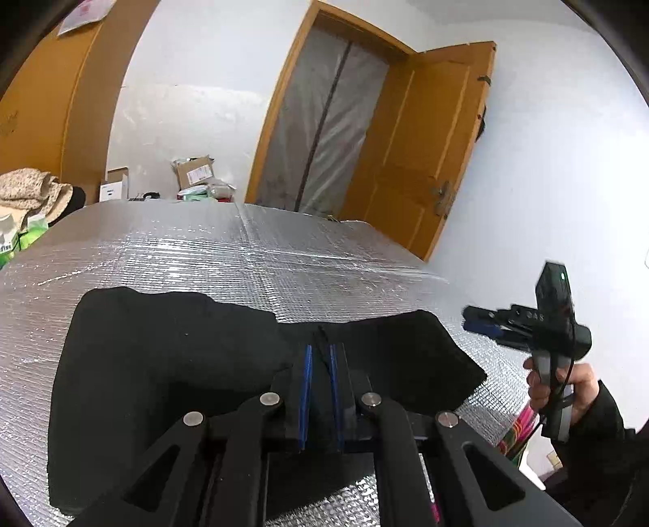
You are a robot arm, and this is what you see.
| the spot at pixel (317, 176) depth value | 1815 millimetres |
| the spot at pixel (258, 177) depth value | 1401 millimetres |
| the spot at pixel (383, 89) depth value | 1483 millimetres |
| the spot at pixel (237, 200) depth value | 1420 millimetres |
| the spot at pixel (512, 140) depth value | 763 millimetres |
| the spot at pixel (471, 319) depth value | 254 millimetres |
